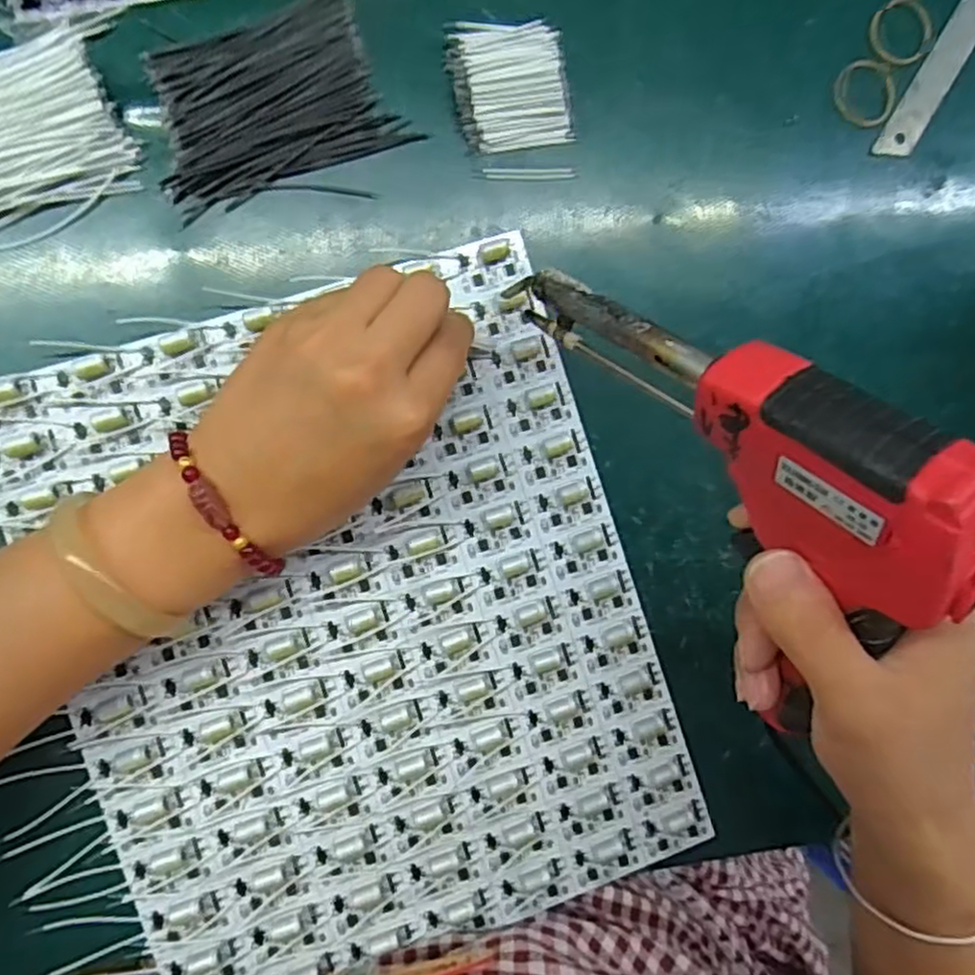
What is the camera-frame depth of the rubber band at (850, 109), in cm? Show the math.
Edge pixels: (864, 58), (864, 129)
Actual size across the line of sight: about 3.4 cm
Apparent size = 129 - 58 = 71 px
Focal length: about 710 px
Distance from the camera = focal length * actual size / apparent size = 710 * 3.4 / 71 = 34.0 cm
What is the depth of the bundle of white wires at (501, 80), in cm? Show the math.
Edge pixels: (508, 24), (508, 152)
Actual size across the line of sight: about 5.6 cm
Apparent size = 152 - 24 = 128 px
Distance from the camera = focal length * actual size / apparent size = 710 * 5.6 / 128 = 31.1 cm
